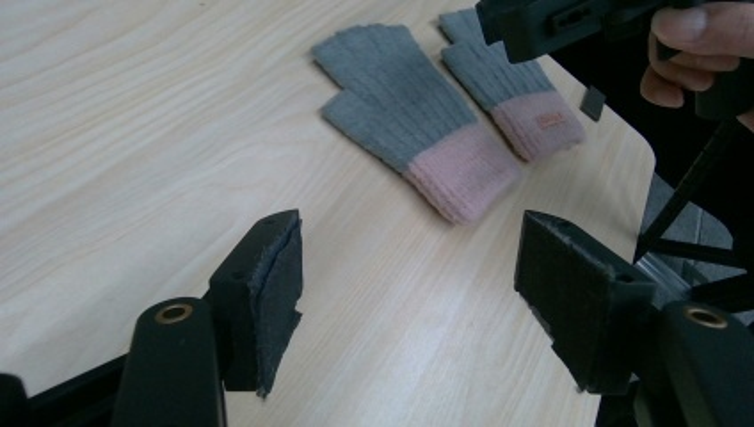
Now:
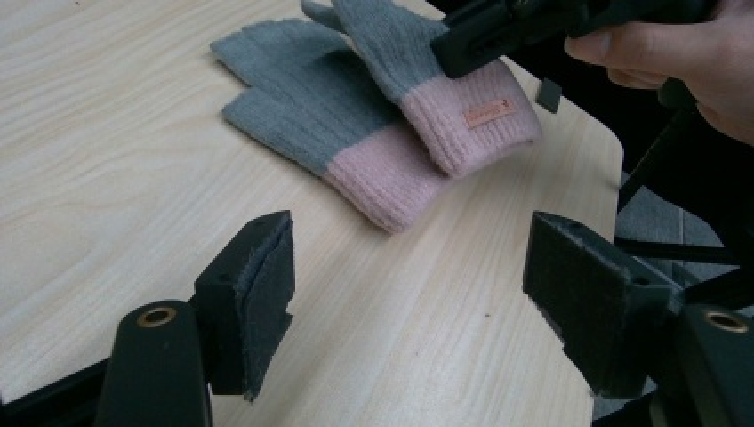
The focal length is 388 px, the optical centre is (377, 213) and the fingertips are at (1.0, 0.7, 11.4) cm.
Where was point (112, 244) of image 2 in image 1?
[248, 220]
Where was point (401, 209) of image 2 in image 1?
[467, 207]
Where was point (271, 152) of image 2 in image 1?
[360, 148]
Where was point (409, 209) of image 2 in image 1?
[474, 207]
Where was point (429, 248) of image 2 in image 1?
[483, 239]
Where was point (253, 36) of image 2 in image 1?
[344, 40]
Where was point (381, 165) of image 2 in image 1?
[452, 167]
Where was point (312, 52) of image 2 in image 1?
[392, 57]
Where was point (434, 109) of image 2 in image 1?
[515, 117]
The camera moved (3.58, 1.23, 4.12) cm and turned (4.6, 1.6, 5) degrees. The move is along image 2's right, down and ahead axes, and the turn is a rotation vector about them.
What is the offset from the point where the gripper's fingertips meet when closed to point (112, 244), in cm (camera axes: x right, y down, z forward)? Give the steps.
In image 1: (248, 220)
Lens distortion: small
With the camera's turn undone = (248, 220) rotated by (-4.6, -1.6, -5) degrees = (238, 263)
Parallax in x = 238 - 112 = 126 px
Pixels from centre = 238 - 377 = -139 px
Depth = (focal length × move right - pixels from centre × move ahead) / parallax = (388 × 3.58 - (-139) × 4.12) / 126 = (1389.04 - (-572.68)) / 126 = 1961.72 / 126 = 15.6 cm
Right of the camera ≈ -10.8 cm
Down from the camera ≈ 1.3 cm
Offset = (right, down, depth) - fingertips = (-10.8, 1.3, 15.6) - (1.0, 0.7, 11.4) = (-11.8, 0.6, 4.2) cm
Between the fingers? no
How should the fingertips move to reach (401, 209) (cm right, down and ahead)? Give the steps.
In image 1: (467, 207)
Lens distortion: small
With the camera's turn undone = (467, 207) rotated by (-4.6, -1.6, -5) degrees = (456, 231)
Parallax in x = 456 - 401 = 55 px
Pixels from centre = 456 - 377 = 79 px
Depth = (focal length × move right - pixels from centre × move ahead) / parallax = (388 × 3.58 - 79 × 4.12) / 55 = (1389.04 - 325.48) / 55 = 1063.56 / 55 = 19.3 cm
Right of the camera = (x - centre x) × depth / focal length = (401 - 377) × 19.3 / 388 = 1.2 cm
Down from the camera = (y - centre y) × depth / focal length = (209 - 213) × 19.3 / 388 = -0.2 cm
Offset = (right, down, depth) - fingertips = (1.2, -0.2, 19.3) - (1.0, 0.7, 11.4) = (0.2, -0.9, 7.9) cm
Between the fingers? no
